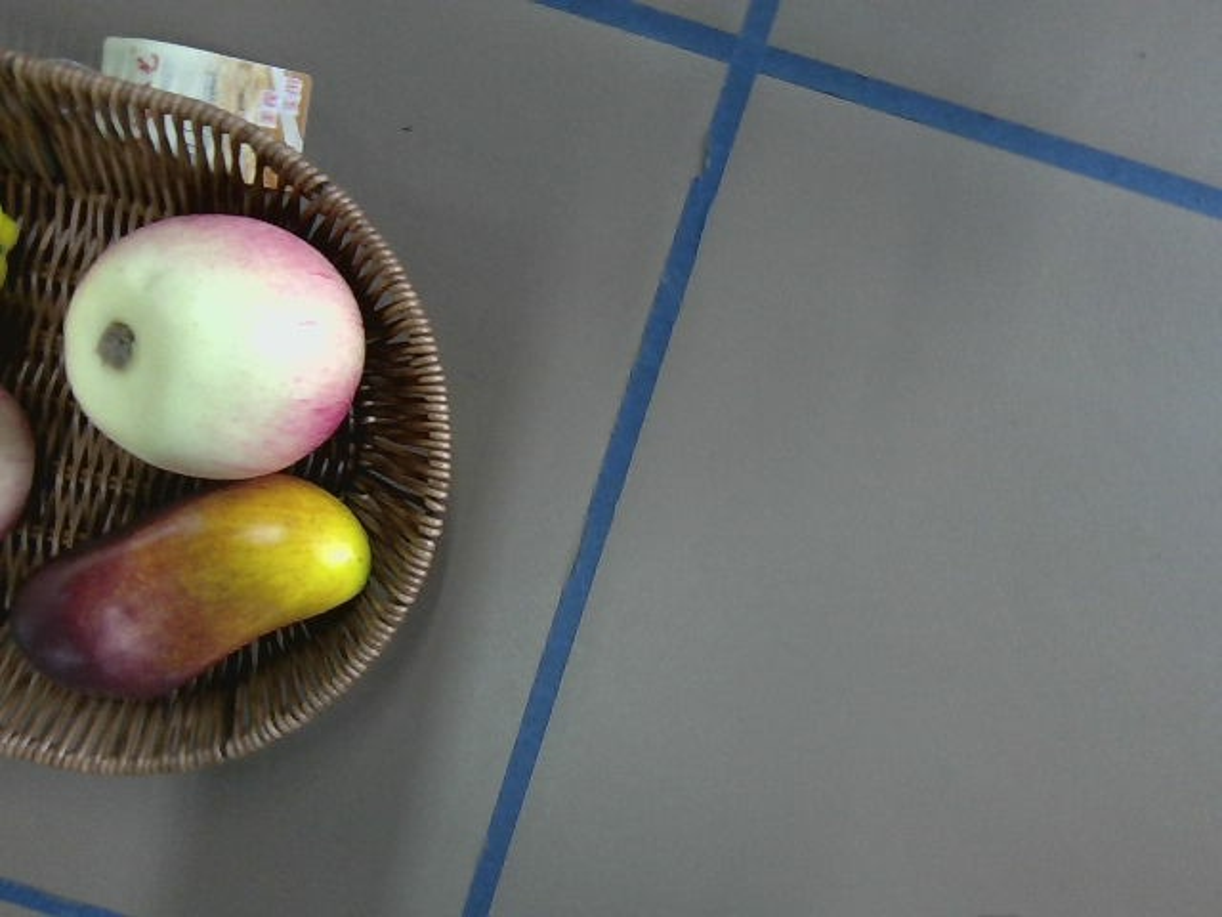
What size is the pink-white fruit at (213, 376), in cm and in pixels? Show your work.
Physical span ≈ 8.0 cm
Opposite edges: (213, 214), (213, 478)
Apparent span = 478 − 214 = 264 px
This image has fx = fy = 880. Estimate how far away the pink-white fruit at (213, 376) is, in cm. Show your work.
Distance = focal length × physical span ÷ apparent span = 880 × 8.0 ÷ 264 = 26.7 cm
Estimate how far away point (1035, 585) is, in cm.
33.6
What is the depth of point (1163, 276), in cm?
32.0
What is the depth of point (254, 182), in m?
0.294
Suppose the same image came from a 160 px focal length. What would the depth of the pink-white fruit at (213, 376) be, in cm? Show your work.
Distance = focal length × physical span ÷ apparent span = 160 × 8.0 ÷ 264 = 4.8 cm
